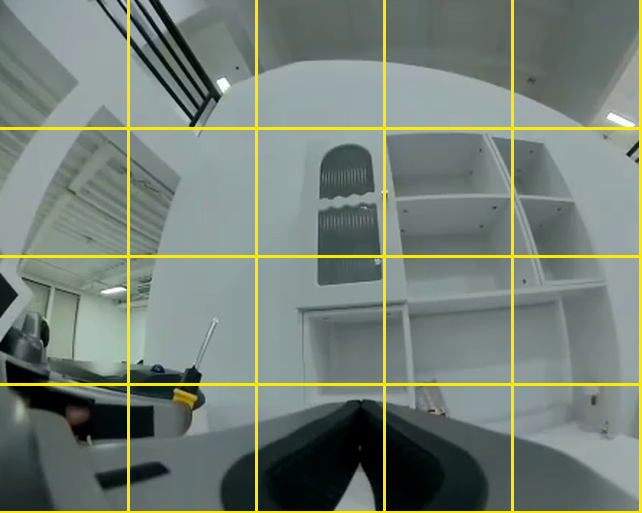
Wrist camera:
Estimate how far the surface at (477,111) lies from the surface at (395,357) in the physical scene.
155.5 cm.
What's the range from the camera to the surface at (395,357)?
69.0 cm.
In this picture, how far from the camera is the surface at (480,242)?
75.8 cm.
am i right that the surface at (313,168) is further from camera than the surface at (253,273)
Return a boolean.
False
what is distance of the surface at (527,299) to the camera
52.0 cm.
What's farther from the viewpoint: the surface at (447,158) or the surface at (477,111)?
The surface at (477,111).
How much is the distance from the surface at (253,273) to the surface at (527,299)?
113.0 cm.
